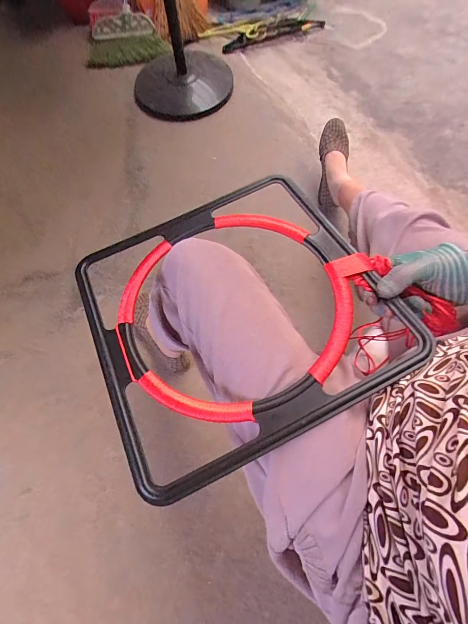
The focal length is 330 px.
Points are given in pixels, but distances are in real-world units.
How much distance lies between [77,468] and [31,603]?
0.856ft

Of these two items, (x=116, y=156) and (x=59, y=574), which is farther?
(x=116, y=156)

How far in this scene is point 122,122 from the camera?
4.026ft

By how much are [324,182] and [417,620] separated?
0.923 m

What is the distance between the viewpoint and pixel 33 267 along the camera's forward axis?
1.004m

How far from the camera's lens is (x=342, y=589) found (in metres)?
0.284

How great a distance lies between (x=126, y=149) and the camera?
1185mm

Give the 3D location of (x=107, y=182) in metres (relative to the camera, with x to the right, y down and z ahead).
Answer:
(-0.425, -0.435, 1.116)

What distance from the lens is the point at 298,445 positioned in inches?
12.36

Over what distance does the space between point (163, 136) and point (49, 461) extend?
41.43 inches

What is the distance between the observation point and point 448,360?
1.011 ft

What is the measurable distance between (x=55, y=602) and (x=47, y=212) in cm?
105.1

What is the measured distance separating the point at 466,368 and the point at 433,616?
175 mm

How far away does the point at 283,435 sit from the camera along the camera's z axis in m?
0.319

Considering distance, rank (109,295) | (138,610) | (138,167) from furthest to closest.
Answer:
(138,167), (109,295), (138,610)

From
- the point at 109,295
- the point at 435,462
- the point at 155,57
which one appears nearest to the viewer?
the point at 435,462

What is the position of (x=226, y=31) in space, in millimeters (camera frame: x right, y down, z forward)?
(-31, -1139, 1351)

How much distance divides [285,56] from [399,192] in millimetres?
724

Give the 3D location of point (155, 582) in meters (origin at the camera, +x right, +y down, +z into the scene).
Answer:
(-0.164, 0.568, 0.698)

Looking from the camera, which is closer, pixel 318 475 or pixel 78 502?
pixel 318 475

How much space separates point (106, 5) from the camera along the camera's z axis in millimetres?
1281

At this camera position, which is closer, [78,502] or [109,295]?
[78,502]

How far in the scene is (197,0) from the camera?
142.4 cm
